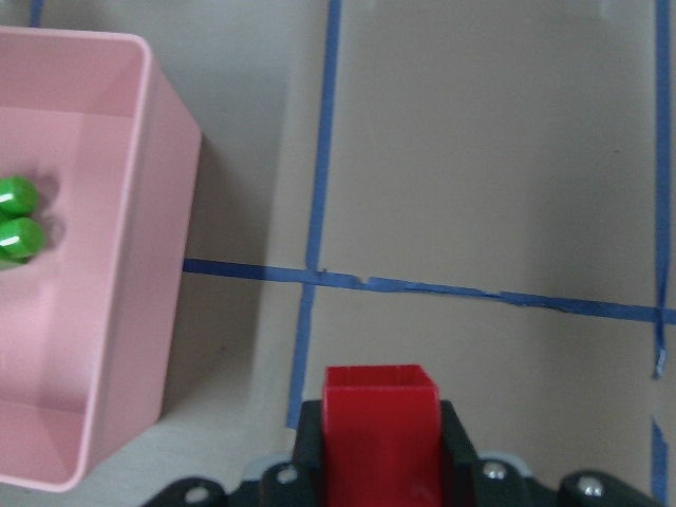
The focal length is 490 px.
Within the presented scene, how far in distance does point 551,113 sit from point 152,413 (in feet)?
1.138

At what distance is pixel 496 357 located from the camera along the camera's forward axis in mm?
332

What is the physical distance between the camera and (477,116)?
35.4cm

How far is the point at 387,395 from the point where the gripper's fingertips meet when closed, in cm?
3.1

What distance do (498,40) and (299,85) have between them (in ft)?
0.490

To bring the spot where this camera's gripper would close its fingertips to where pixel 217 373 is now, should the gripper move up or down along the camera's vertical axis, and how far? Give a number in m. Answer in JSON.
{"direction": "down", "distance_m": 0.027}

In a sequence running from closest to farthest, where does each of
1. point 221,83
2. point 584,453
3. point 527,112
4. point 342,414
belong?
point 342,414 < point 584,453 < point 527,112 < point 221,83

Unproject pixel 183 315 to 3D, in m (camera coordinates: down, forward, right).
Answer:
(0.044, 0.354, -0.113)

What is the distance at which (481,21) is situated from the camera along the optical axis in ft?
1.189

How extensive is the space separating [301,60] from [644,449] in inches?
14.11

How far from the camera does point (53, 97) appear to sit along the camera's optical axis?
354 millimetres

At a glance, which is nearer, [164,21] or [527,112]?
[527,112]

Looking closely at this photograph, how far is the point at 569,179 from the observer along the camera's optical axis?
34.2cm

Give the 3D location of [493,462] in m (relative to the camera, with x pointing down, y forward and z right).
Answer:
(0.049, 0.115, 0.036)

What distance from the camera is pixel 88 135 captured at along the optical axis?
1.230ft

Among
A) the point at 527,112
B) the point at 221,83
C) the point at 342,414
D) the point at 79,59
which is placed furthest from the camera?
the point at 221,83

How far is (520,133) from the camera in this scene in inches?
13.76

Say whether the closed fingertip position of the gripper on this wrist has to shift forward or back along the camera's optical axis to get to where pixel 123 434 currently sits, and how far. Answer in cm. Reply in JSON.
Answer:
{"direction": "forward", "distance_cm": 12.5}

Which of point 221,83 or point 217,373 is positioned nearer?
point 217,373

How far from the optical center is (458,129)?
354 mm

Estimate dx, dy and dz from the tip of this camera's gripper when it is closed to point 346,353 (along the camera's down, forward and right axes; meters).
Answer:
(0.012, 0.180, -0.007)

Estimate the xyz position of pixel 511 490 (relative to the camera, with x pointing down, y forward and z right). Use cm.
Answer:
(5.1, 10.5, 3.7)

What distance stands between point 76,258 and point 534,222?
1.091 feet

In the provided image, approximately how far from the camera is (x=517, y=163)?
0.347 metres

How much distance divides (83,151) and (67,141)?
0.017 m

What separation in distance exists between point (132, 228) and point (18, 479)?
0.450 ft

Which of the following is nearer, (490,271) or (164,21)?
(490,271)
